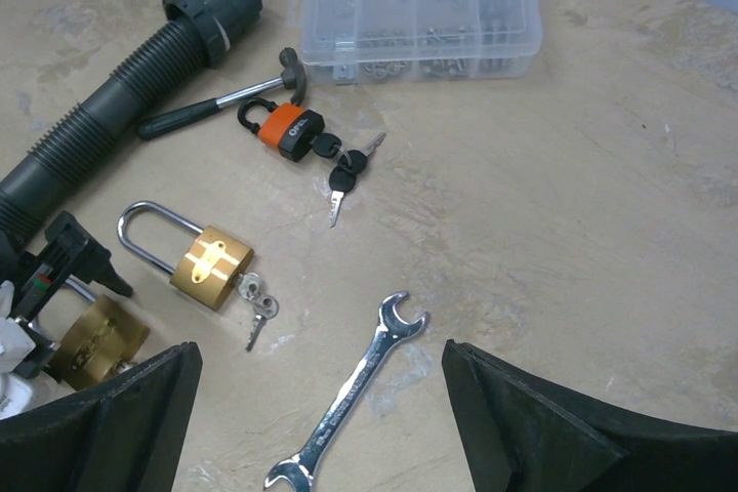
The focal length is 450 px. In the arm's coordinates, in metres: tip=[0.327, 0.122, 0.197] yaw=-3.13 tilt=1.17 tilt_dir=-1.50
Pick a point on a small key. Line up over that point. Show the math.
Small key: at (342, 178)
Where the gripper would land: (356, 411)
Gap right in the image ~ -0.004 m
Gap up in the image ~ 0.186 m
Image right, in the arm's axes = (cos(yaw), sin(yaw)) = (cos(-3.13), sin(-3.13)) = (-1.000, -0.012)
Image up, in the arm's axes = (-sin(yaw), cos(yaw)) = (0.012, -1.000)
Move = gap right * image right + gap up * image up = -0.004 * (-1.000, -0.012) + 0.186 * (0.012, -1.000) = (0.006, -0.186) m
New position = tip + move = (0.327, 0.122) + (0.006, -0.186) = (0.333, -0.064) m
Distance to move = sqrt(0.006**2 + (-0.186)**2) = 0.186 m
Lined up before the move (within 0.02 m)? 0.186 >= 0.02, so no
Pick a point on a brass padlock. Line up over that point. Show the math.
Brass padlock: at (107, 335)
Where the gripper would land: (356, 411)
Gap right in the image ~ -0.188 m
Gap up in the image ~ 0.057 m
Image right, in the arm's axes = (cos(yaw), sin(yaw)) = (cos(-3.13), sin(-3.13)) = (-1.000, -0.012)
Image up, in the arm's axes = (-sin(yaw), cos(yaw)) = (0.012, -1.000)
Move = gap right * image right + gap up * image up = -0.188 * (-1.000, -0.012) + 0.057 * (0.012, -1.000) = (0.189, -0.055) m
New position = tip + move = (0.327, 0.122) + (0.189, -0.055) = (0.516, 0.067) m
Distance to move = sqrt(0.189**2 + (-0.055)**2) = 0.197 m
Lined up before the move (within 0.02 m)? 0.197 >= 0.02, so no
